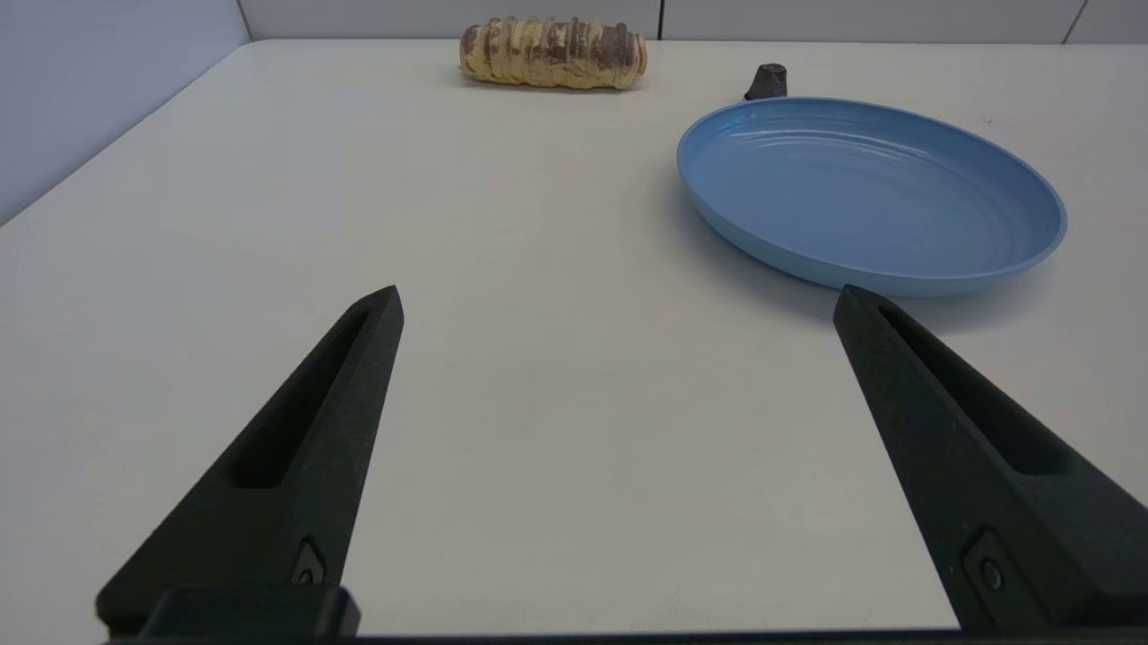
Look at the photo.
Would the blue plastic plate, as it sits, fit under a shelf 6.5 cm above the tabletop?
yes
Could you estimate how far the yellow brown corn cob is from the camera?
45 cm
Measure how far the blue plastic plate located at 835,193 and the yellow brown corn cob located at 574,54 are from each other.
23 cm
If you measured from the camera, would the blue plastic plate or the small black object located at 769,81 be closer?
the blue plastic plate
